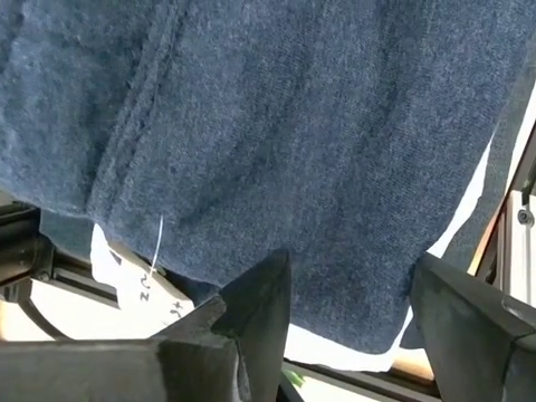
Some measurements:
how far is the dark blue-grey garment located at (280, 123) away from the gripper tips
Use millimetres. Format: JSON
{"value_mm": 51}
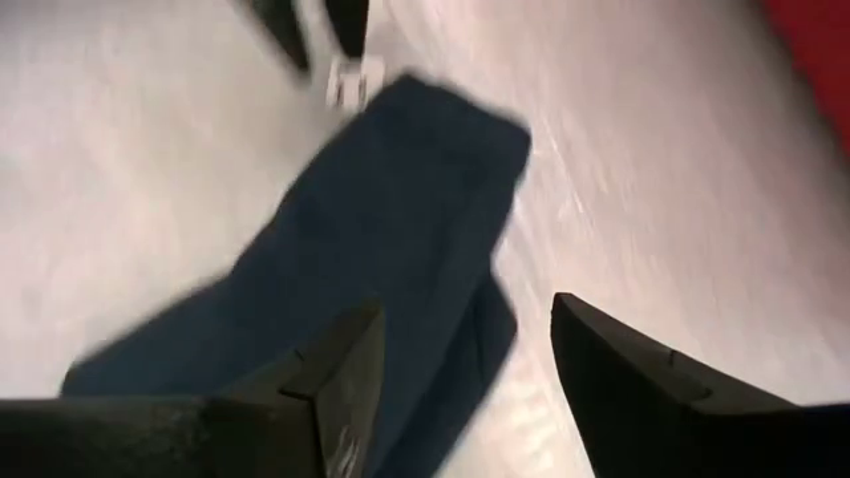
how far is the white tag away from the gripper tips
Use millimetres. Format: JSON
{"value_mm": 231}
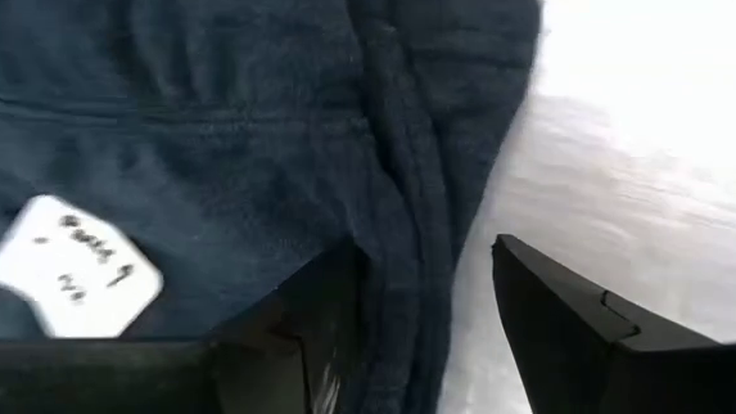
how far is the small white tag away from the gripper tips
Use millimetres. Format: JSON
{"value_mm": 113}
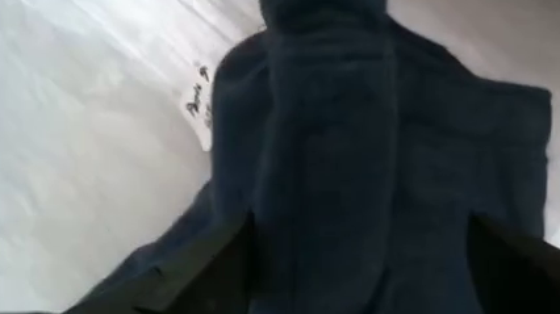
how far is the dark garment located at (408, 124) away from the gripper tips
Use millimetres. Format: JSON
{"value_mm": 120}
